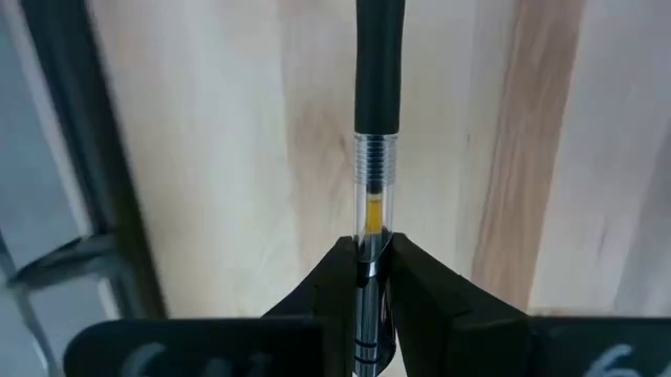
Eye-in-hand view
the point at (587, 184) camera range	17 cm
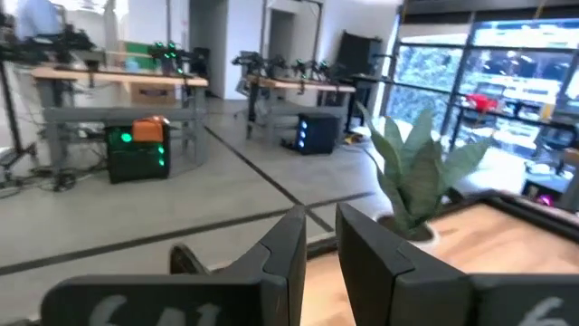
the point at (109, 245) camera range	174 cm
